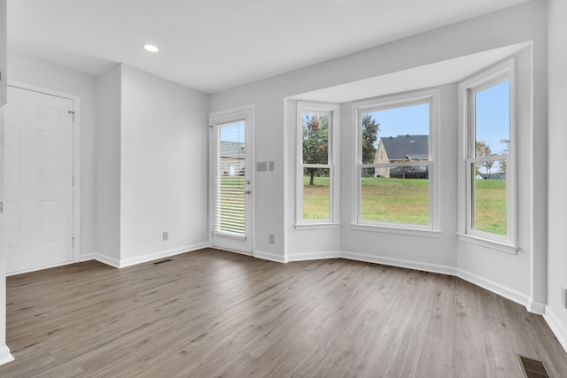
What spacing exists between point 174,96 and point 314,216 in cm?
281

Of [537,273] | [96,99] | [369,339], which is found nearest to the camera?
[369,339]

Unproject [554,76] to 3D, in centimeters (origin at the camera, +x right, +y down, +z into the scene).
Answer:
(212, -88, 221)

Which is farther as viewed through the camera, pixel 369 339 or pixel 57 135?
pixel 57 135

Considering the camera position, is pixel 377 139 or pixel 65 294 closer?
pixel 65 294

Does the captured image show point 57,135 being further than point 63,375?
Yes

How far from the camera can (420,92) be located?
356cm

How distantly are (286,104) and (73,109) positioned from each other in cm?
289

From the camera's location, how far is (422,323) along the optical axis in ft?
7.27

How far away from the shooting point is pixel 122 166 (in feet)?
12.0

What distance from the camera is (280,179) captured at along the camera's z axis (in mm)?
3996

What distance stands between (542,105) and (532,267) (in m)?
1.38

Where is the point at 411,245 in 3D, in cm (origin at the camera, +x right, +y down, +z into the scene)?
(165, 73, 363)

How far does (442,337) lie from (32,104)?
4.92 metres

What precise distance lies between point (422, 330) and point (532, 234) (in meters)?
1.32

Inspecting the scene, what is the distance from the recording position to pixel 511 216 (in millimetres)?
2682

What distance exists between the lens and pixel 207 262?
3936 millimetres

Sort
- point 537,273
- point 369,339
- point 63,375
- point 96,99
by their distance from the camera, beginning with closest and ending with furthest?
point 63,375
point 369,339
point 537,273
point 96,99

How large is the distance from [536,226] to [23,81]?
220 inches

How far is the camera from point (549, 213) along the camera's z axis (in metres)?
2.28

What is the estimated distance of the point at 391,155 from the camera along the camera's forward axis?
12.7 feet

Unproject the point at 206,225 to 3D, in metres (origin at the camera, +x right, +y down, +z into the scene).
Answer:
(-1.33, 0.63, 4.87)

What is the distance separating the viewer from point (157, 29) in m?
2.85
